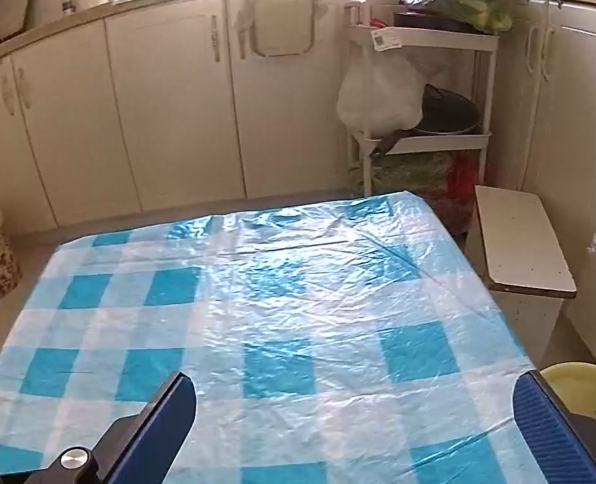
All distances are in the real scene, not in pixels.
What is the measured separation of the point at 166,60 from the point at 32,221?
790 millimetres

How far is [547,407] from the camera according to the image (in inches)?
3.18

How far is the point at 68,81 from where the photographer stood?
101.6cm

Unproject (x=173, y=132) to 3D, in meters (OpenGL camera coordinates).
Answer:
(-0.390, 0.336, -1.153)

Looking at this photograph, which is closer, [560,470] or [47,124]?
[560,470]

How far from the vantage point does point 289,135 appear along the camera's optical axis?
116.9 cm

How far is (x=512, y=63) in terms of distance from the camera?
2.821 ft

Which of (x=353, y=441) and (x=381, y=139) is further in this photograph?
(x=381, y=139)

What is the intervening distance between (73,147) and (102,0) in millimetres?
648

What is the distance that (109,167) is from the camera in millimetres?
1193

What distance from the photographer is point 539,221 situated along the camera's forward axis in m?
0.74

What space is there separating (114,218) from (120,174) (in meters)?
0.17

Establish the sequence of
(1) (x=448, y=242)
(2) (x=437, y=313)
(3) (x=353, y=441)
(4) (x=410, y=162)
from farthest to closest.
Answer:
(4) (x=410, y=162) → (1) (x=448, y=242) → (2) (x=437, y=313) → (3) (x=353, y=441)

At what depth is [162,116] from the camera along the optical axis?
1121 millimetres

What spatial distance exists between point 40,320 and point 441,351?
404 mm

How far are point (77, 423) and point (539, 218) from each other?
2.906 feet

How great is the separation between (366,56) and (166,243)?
64.1 centimetres

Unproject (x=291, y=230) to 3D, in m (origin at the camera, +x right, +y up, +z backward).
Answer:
(-0.007, 0.013, -0.455)

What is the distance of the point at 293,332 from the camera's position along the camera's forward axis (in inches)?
12.98

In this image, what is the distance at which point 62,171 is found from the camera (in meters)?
1.18

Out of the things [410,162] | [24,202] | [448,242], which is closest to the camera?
[448,242]

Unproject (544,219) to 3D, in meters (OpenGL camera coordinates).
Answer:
(0.536, 0.056, -0.747)

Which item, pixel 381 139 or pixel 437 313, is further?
pixel 381 139
